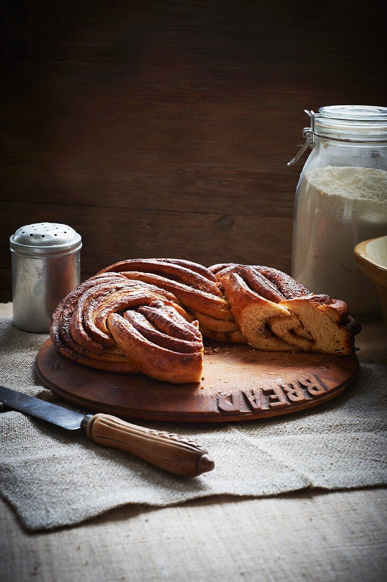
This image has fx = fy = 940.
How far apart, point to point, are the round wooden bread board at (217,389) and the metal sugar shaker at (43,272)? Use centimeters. 24.2
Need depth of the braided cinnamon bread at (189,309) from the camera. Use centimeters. 88.3
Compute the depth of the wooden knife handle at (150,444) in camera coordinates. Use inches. 27.7
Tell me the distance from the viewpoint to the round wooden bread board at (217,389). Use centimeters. 78.5
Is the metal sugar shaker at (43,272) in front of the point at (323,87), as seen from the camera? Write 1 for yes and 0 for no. 1
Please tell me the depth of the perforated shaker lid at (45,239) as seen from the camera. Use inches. 36.2
